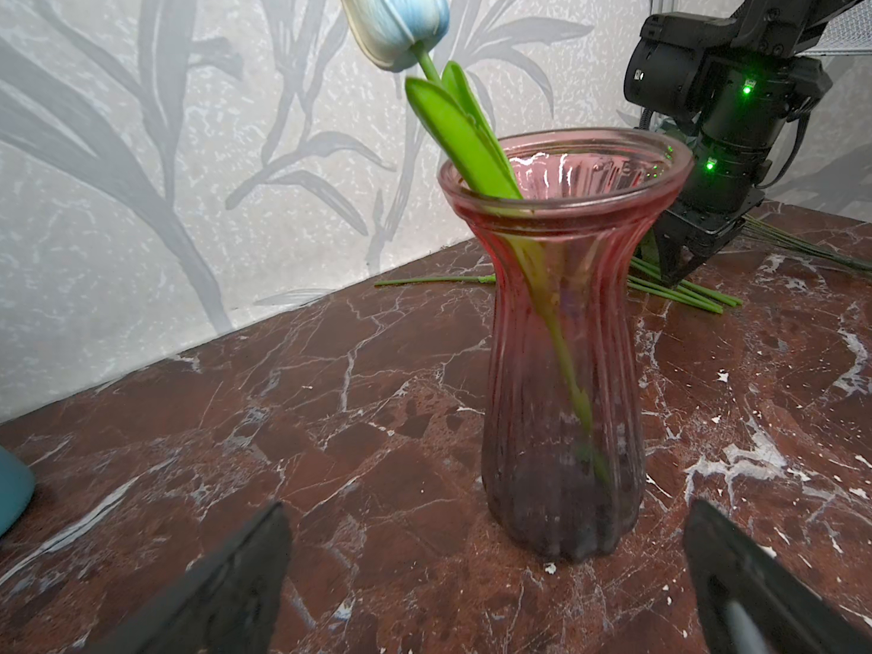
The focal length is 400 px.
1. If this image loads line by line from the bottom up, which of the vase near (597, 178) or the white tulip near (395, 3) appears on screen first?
The vase.
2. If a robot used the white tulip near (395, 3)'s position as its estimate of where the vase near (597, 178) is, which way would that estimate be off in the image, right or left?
Left.
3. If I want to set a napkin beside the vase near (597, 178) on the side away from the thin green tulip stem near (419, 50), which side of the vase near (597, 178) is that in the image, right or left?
Right.
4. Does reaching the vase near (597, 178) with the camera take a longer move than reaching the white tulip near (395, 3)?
Yes.
